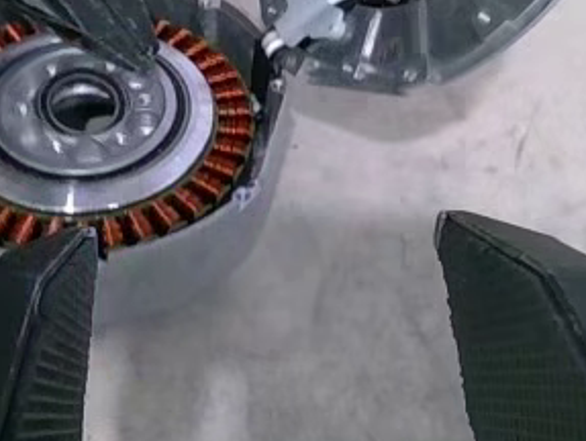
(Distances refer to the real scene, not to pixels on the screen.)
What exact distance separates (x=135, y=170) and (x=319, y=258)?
49mm

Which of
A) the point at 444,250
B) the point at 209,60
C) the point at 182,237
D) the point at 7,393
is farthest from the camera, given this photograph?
the point at 209,60

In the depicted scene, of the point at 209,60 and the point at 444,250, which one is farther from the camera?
the point at 209,60

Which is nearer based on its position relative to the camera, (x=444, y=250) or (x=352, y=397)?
(x=444, y=250)

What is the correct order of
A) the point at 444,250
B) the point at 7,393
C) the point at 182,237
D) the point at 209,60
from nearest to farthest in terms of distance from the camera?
the point at 7,393 < the point at 444,250 < the point at 182,237 < the point at 209,60

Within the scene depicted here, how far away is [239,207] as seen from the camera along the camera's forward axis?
0.536 ft

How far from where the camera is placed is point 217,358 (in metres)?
0.18

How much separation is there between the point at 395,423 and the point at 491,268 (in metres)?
0.09

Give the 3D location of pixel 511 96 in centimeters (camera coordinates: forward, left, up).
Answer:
(22.7, -5.9, 3.4)

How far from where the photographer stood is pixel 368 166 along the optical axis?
0.687ft

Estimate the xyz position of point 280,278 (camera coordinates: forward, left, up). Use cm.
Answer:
(18.9, 0.3, -1.3)

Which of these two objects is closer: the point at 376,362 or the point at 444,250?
the point at 444,250

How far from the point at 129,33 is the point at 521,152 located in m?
0.11

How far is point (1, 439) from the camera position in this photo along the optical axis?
0.210ft

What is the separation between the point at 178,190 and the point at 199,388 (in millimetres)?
42

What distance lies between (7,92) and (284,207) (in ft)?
0.24

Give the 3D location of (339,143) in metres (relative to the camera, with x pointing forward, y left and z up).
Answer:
(0.213, -0.012, 0.020)

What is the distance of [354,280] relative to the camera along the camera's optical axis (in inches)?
7.50

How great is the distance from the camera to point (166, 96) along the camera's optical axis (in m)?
0.18

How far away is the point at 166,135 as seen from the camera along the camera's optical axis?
17.9cm

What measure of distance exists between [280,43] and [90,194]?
56mm

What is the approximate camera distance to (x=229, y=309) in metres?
0.18

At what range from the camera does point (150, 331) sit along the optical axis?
17.8 cm
